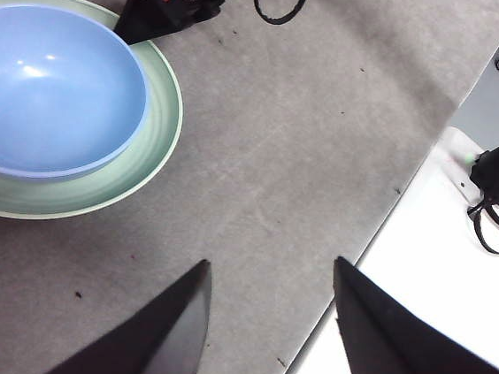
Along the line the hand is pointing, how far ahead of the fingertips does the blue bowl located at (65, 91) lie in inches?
Along the gripper's pointing direction, the blue bowl lies ahead of the fingertips by 8.8 inches.
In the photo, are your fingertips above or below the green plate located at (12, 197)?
In the photo, the fingertips are below the green plate located at (12, 197).
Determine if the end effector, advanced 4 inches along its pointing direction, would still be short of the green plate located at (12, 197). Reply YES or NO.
YES.
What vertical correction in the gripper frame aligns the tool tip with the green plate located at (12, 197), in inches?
The up/down move of the end effector in its own frame that lines it up with the green plate located at (12, 197) is 1.4 inches down.
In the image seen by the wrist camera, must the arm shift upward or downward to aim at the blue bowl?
From the wrist cam's viewpoint, getting the tool on the blue bowl means going up.
